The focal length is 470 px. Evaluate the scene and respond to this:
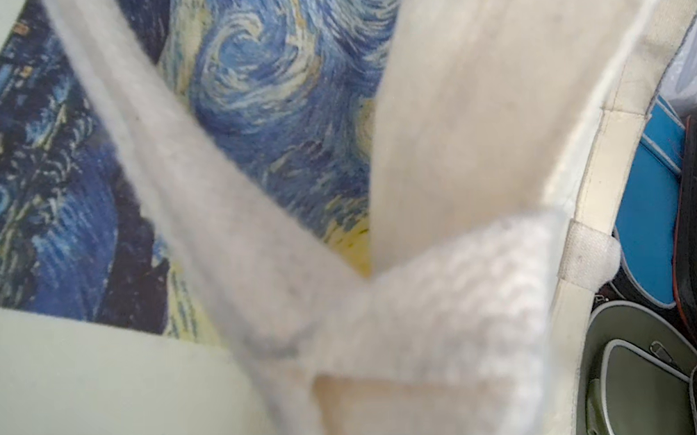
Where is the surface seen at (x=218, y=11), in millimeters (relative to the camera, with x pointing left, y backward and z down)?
(32, -121, -50)

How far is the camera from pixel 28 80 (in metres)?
0.105

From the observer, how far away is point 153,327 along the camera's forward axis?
95 mm

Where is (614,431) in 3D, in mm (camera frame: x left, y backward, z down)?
(-185, -312, 138)

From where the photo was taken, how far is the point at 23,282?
0.096 m

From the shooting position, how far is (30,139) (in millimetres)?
102

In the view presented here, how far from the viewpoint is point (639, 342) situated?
36.0 cm

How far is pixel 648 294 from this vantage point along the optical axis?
371mm

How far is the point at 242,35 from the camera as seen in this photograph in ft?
0.396

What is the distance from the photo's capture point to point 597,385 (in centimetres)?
32.3

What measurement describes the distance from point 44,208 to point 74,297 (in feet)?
0.059

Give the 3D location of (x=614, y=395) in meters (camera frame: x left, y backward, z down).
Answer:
(-0.193, -0.324, 0.120)

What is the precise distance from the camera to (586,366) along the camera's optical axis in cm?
33.3

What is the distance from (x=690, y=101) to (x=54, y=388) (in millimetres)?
662
